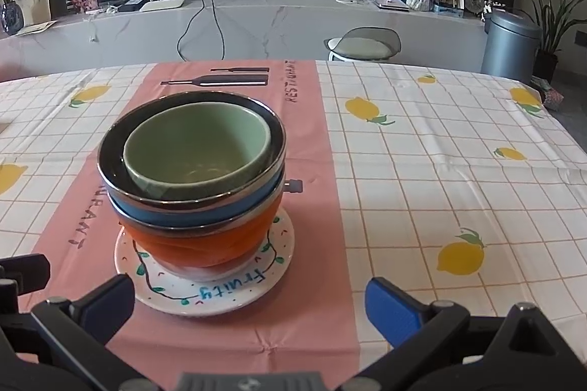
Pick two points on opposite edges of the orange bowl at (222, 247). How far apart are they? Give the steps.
True span ≈ 8.6 cm
Edges: (147, 251), (272, 222)
Span in pixels = √((272 - 147)² + (251 - 222)²) = 128 px
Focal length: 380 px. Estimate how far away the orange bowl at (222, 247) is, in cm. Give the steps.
Distance = focal length · true span / span in pixels = 380 · 8.6 / 128 = 25.5 cm
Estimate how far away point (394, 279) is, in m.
0.285
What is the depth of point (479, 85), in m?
0.585
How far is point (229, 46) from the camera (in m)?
1.591
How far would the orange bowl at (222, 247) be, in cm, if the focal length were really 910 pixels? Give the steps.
Distance = focal length · true span / span in pixels = 910 · 8.6 / 128 = 61.1 cm
